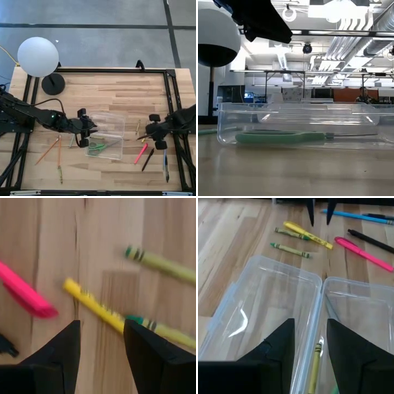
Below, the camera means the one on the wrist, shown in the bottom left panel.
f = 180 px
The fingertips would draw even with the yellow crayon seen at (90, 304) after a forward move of 0.037 m.
